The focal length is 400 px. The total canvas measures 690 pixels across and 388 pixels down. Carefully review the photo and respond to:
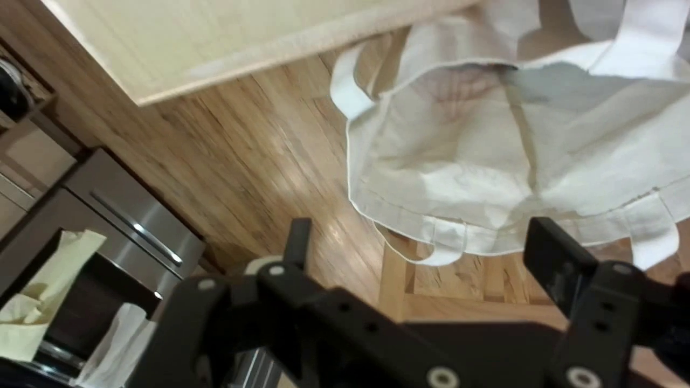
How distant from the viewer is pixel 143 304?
5.968ft

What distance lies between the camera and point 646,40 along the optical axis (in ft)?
0.721

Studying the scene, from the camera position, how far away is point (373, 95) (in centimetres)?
28.1

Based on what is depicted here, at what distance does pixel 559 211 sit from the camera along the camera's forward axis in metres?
0.348

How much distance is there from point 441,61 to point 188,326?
194 millimetres

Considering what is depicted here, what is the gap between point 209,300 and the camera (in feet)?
0.328

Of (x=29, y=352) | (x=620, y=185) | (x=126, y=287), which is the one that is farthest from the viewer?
(x=126, y=287)

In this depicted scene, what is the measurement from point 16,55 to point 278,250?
1.340 m

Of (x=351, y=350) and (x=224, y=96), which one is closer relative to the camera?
(x=351, y=350)

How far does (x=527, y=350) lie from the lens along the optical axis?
0.088m

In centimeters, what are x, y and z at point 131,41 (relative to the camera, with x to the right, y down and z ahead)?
(-18.2, -12.9, 33.4)

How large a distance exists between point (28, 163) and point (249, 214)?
914mm

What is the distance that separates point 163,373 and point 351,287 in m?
2.163

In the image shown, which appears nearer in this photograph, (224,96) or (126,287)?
(224,96)

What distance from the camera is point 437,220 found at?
0.361 m

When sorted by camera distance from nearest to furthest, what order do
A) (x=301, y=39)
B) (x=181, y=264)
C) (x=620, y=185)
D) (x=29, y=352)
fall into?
(x=301, y=39) → (x=620, y=185) → (x=29, y=352) → (x=181, y=264)

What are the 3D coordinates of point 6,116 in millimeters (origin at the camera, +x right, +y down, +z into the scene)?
(-1363, -317, 1586)

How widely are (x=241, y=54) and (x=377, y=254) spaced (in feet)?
5.408

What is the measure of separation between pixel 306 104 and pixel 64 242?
1134 millimetres

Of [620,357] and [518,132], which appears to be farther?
[518,132]

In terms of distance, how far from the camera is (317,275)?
85.54 inches

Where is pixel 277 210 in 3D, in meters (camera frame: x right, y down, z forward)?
(-0.321, 0.070, 1.814)

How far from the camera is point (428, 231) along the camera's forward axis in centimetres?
36.2
